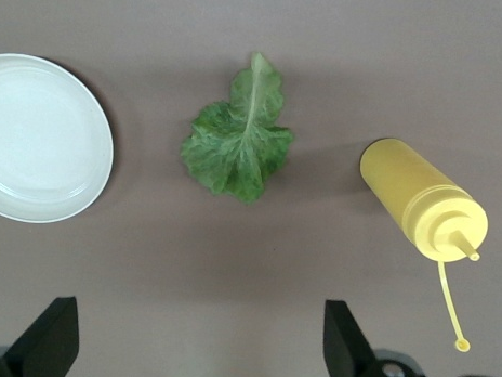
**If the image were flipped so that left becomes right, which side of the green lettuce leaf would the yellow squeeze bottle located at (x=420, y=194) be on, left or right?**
Left.

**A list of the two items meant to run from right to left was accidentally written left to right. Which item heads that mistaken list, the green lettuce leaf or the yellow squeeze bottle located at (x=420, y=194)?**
The green lettuce leaf.

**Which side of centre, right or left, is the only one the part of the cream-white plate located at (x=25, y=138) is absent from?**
Right.

